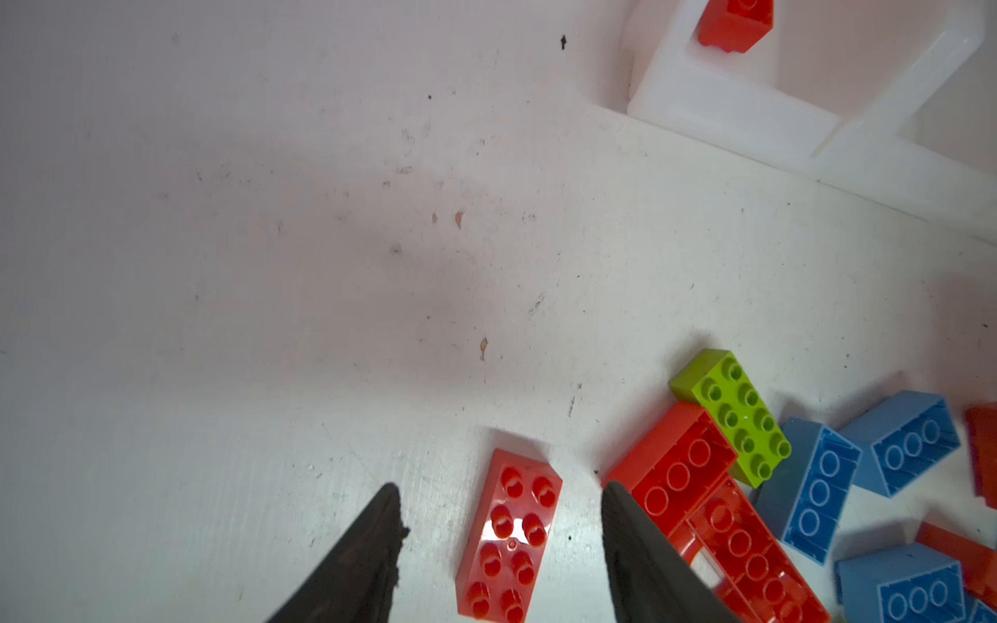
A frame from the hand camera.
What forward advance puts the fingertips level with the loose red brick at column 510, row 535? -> 1.4 in
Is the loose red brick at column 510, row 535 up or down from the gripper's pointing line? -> down
